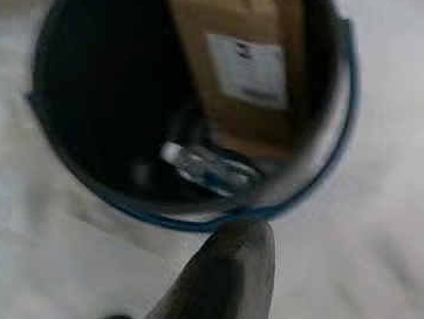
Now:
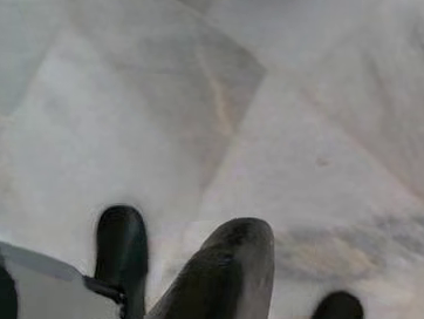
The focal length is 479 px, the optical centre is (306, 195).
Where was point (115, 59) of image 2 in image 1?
out of view
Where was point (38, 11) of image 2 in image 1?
out of view
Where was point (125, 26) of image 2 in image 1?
[86, 284]
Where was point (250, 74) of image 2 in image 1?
hidden
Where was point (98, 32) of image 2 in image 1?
[58, 294]
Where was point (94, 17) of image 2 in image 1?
[52, 279]
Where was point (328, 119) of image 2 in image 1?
out of view
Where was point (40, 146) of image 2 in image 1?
out of view
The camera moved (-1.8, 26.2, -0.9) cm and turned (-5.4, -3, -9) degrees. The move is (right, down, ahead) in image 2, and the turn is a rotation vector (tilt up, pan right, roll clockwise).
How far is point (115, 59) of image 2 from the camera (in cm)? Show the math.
Same point in image 1: out of view, so can't triangulate
Depth ~ 70.0 cm
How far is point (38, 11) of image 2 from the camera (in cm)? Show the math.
Same point in image 1: out of view, so can't triangulate
Depth ~ 71.6 cm
